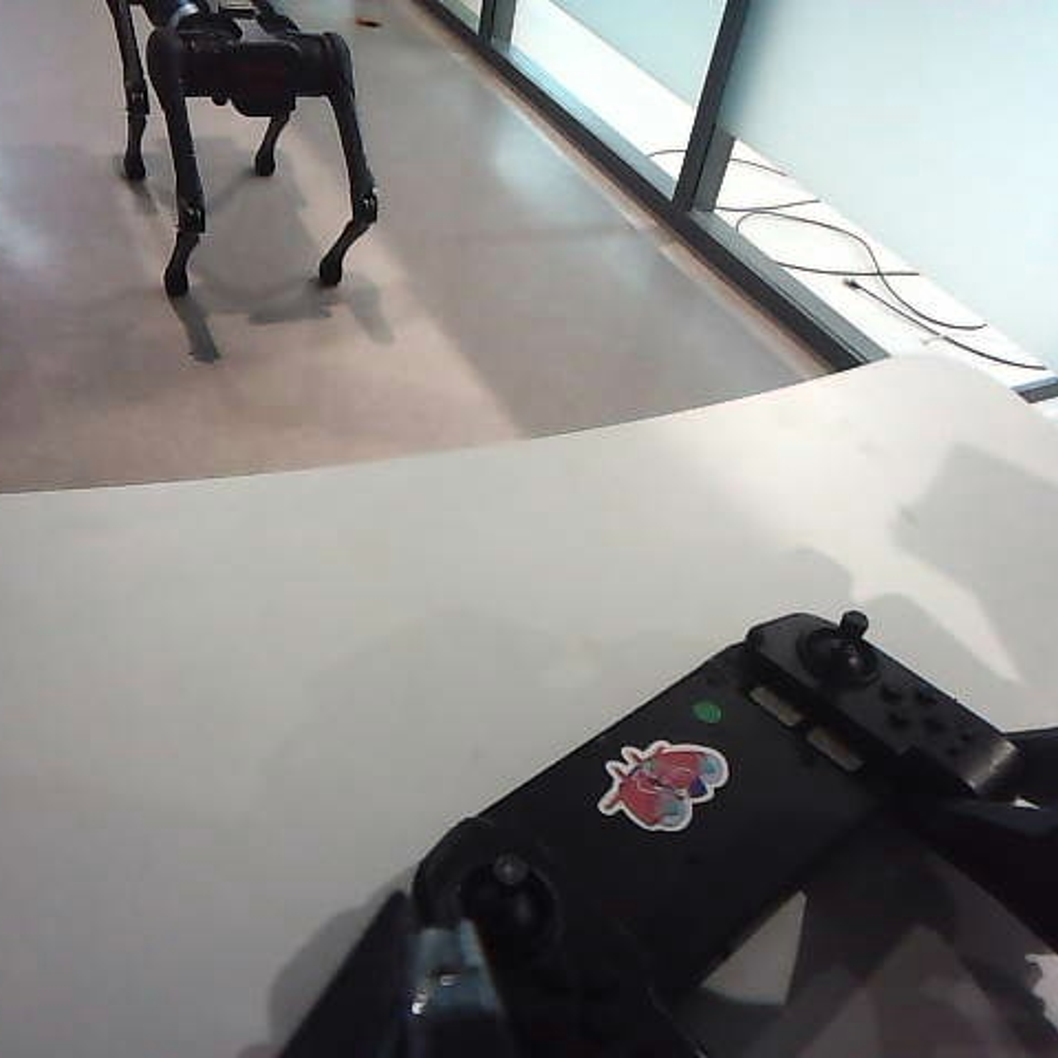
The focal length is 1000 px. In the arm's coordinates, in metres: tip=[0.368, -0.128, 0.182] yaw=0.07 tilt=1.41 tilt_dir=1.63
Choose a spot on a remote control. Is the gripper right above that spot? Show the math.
Remote control: pixel (717, 796)
Going straight down, the gripper lands: below the image
Gap right in the image ≈ 0.094 m
Gap up in the image ≈ 0.161 m
Image right, in the arm's axes = (cos(yaw), sin(yaw)) = (cos(0.07), sin(0.07)) = (0.998, 0.070)
Image up, in the arm's axes = (-sin(yaw), cos(yaw)) = (-0.070, 0.998)
Move = gap right × image right + gap up × image up = 0.094 × (0.998, 0.070) + 0.161 × (-0.070, 0.998) = (0.083, 0.167) m
New position = tip + move = (0.368, -0.128) + (0.083, 0.167) = (0.451, 0.039) m
Length of the move = √(0.083² + 0.167²) = 0.186 m
Lined up (within 0.02 m)? 0.186 ≥ 0.02, so no
